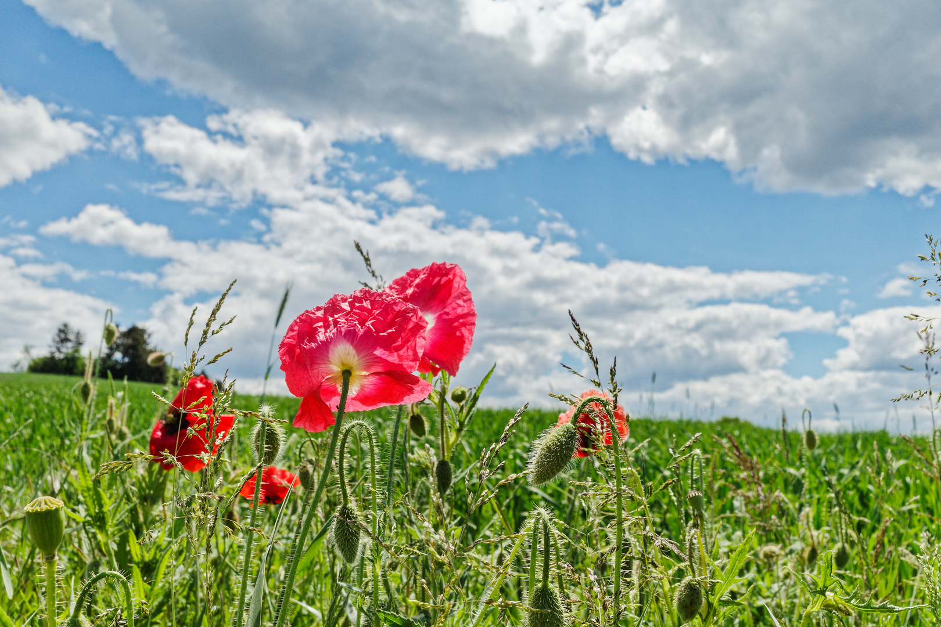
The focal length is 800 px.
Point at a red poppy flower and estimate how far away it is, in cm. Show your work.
Location: (355, 350)
Endpoints: (287, 384), (426, 323)
Size in pixels = sqrt((426 - 287)**2 + (384 - 323)**2) = 152 px
Actual size ~ 6.5 cm
Depth = focal length * actual size / size in pixels = 800 * 6.5 / 152 = 34.2 cm
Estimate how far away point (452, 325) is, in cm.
42.0
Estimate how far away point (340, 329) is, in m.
0.336
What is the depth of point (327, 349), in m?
0.335
